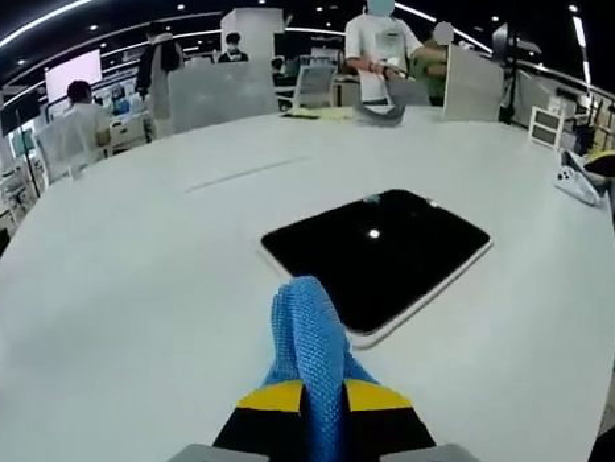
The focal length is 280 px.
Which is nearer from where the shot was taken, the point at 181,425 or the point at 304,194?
the point at 181,425

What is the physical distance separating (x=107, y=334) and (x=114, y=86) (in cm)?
686.6

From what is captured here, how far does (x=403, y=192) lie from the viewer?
1.262 ft

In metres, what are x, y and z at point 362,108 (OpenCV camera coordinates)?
(0.171, -0.394, 0.821)

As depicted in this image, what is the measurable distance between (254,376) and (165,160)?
62.3cm

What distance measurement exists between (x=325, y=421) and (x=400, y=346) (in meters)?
0.119

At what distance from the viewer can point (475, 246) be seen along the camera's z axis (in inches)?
10.67

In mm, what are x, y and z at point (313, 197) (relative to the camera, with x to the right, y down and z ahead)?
(8, -47, 384)

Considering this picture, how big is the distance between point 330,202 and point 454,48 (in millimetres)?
1098

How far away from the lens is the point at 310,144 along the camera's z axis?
0.621 metres

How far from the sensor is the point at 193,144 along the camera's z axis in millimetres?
729

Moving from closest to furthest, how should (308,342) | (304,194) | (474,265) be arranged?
1. (308,342)
2. (474,265)
3. (304,194)

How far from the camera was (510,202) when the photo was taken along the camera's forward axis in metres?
0.382

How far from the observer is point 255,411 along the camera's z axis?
7.6 centimetres

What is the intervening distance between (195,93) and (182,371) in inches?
43.24

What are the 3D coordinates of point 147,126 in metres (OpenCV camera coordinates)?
(-1.492, -1.014, 2.167)

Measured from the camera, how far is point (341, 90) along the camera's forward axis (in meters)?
4.539

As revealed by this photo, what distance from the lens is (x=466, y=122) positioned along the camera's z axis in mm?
1128

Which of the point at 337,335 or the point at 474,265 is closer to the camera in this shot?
the point at 337,335

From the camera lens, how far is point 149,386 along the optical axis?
15.3 centimetres

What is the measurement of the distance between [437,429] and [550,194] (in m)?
0.587

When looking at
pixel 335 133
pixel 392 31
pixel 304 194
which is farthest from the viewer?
pixel 392 31

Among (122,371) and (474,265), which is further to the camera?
(474,265)
